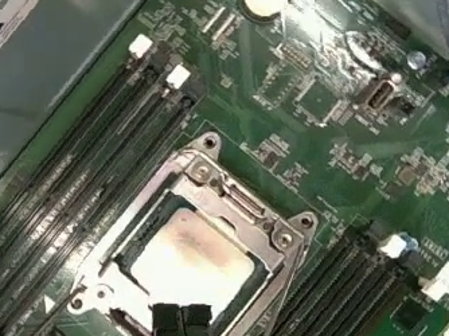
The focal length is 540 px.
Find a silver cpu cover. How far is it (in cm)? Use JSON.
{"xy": [196, 238], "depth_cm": 23.0}
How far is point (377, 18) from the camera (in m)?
0.239
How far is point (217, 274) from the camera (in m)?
0.230
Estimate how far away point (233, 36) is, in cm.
24.0
